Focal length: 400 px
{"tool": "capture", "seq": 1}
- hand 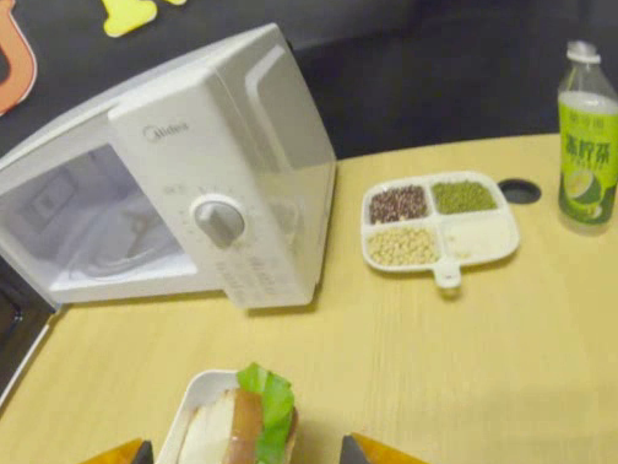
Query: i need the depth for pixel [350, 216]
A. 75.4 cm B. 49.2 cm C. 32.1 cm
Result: B
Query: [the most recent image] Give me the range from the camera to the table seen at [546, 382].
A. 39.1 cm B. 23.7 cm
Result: B
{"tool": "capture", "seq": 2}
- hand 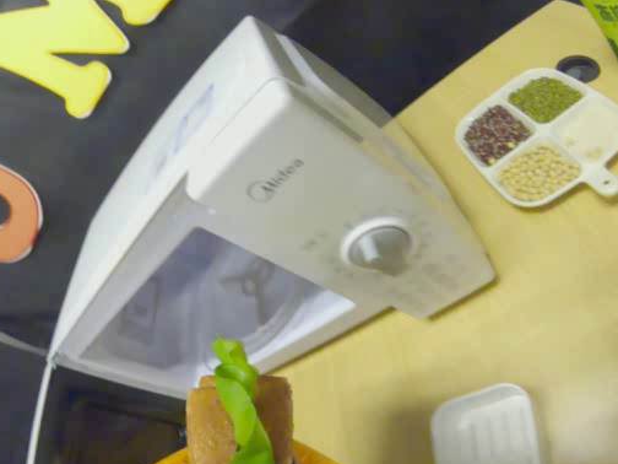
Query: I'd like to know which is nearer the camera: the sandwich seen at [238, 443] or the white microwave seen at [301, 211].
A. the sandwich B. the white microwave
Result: A
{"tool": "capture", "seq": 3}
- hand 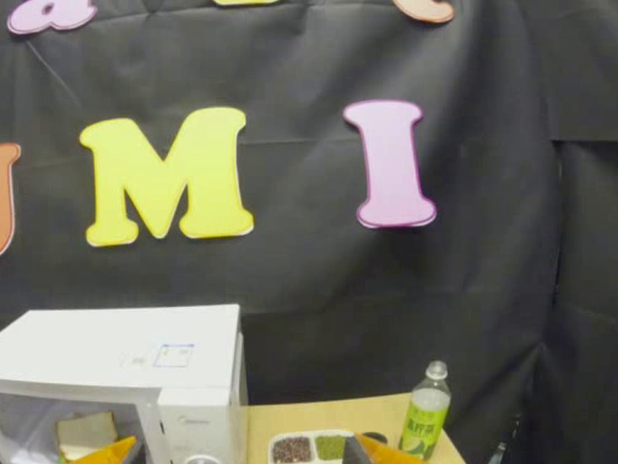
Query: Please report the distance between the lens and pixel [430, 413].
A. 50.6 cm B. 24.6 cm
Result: A
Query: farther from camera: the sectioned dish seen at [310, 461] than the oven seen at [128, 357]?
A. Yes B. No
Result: A
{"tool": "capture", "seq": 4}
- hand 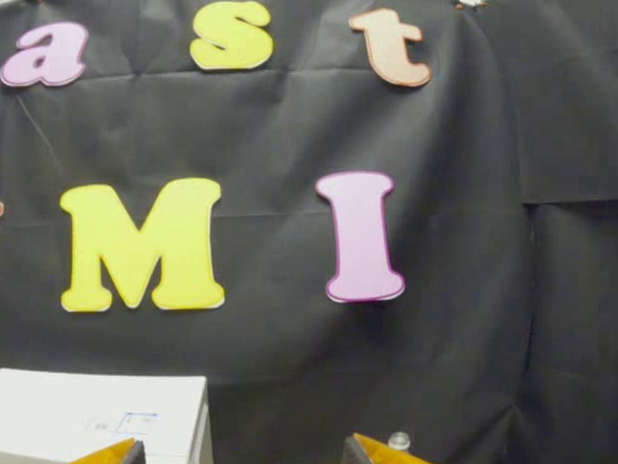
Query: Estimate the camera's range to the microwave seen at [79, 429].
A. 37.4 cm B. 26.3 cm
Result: A
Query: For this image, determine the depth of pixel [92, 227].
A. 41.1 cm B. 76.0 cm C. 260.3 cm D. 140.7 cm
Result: B
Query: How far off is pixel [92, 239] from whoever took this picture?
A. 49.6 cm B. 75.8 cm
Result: B
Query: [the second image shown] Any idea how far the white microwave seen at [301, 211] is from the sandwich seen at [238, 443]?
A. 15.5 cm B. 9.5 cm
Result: A
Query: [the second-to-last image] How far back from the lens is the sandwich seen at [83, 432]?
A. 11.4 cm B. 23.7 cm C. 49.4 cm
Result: C
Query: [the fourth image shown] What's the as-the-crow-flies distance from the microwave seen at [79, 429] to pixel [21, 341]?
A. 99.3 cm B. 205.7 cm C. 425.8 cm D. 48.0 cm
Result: D
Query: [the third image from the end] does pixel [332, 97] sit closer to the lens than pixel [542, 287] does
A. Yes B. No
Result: A
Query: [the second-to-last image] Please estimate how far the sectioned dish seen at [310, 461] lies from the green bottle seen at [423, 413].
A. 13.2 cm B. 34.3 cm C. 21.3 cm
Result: C
